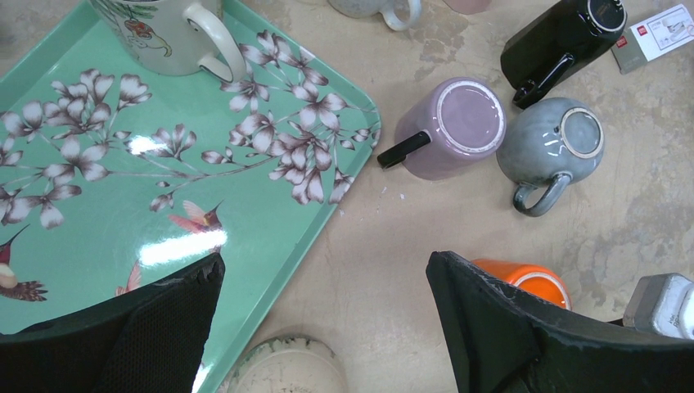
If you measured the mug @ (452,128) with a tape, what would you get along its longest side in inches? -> 4.4
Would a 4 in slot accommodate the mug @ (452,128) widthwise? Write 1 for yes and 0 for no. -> 1
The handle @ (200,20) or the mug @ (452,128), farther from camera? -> mug
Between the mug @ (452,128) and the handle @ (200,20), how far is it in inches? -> 8.9
